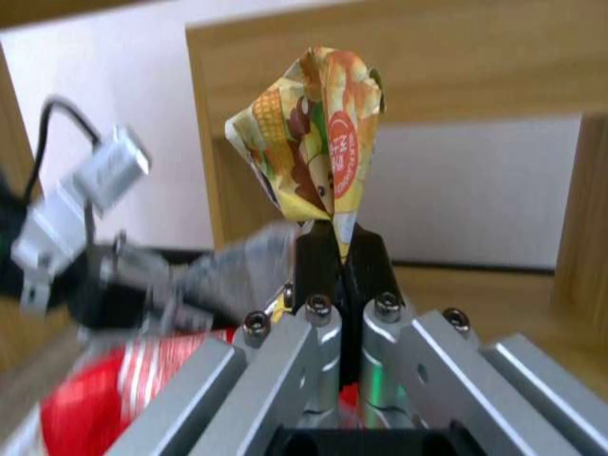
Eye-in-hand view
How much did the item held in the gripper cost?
The photo doesn't show what it cost, so I can't tell.
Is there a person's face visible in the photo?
No, there is no person's face in view.
Which has the lower depth value, the yellow wrapper at [314, 133] or pixel [262, 215]?
The yellow wrapper at [314, 133]
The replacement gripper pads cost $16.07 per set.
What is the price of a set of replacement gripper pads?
A set of replacement gripper pads costs $16.07.
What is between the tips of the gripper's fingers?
A crumpled, colorful wrapper
